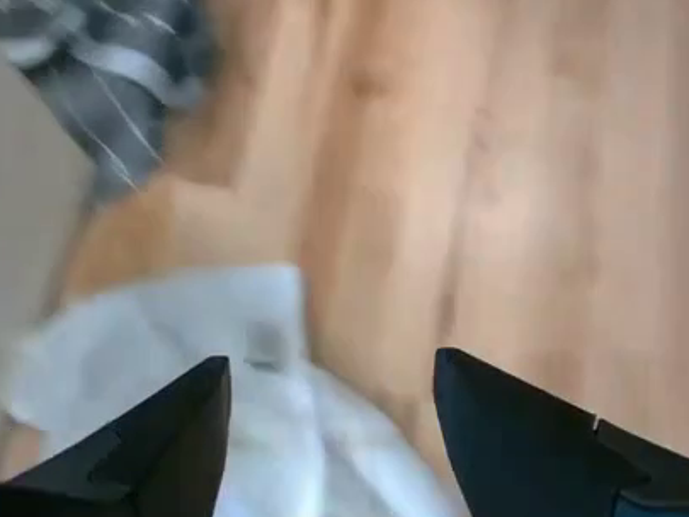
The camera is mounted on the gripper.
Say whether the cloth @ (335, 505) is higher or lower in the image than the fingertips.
lower
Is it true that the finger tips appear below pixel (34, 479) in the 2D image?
no
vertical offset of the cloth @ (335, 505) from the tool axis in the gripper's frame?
down by 18.2cm
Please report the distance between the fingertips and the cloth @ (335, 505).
~24.7cm
